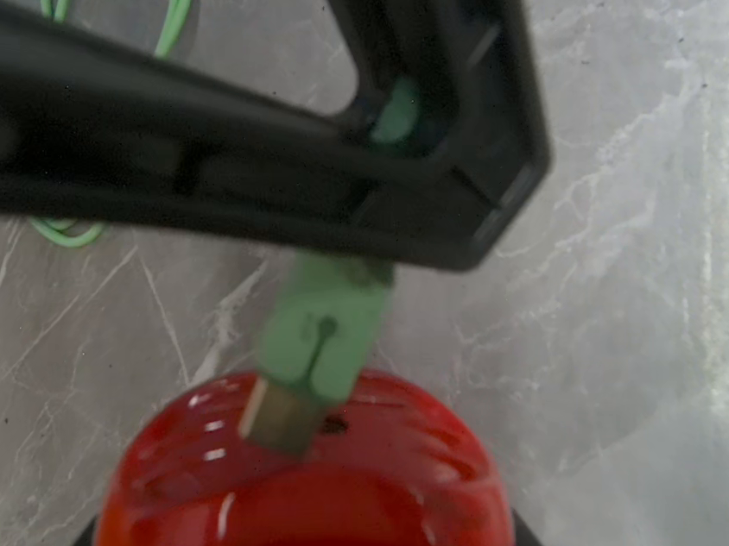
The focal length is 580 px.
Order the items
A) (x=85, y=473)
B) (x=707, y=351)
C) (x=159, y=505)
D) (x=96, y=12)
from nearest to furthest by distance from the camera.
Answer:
(x=159, y=505) → (x=707, y=351) → (x=96, y=12) → (x=85, y=473)

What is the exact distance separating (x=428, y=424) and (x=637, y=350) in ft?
0.31

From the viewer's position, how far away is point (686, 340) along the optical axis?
150 mm

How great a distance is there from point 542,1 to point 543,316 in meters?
0.08

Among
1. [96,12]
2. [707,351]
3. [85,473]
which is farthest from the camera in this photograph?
[85,473]

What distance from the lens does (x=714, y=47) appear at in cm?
14.1

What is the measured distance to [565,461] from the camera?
6.40 inches

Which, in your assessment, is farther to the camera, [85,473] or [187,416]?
[85,473]

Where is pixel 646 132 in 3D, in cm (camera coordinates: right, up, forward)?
(6.8, 3.3, 14.7)

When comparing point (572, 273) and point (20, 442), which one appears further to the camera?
point (20, 442)

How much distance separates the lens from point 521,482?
16.7 centimetres

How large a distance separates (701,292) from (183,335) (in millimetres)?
151

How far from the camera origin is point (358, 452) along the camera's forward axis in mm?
72

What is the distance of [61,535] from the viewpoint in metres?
0.23

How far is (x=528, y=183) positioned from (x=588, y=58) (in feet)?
0.35

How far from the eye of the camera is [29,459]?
0.23 metres

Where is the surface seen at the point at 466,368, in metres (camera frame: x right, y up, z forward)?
(0.027, -0.024, 0.168)

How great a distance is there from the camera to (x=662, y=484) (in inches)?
6.14

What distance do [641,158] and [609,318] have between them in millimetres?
38

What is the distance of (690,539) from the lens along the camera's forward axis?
0.15m

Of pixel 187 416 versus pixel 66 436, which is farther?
pixel 66 436

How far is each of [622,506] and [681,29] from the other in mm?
111

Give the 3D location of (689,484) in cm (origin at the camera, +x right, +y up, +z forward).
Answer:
(7.7, -4.6, 15.4)
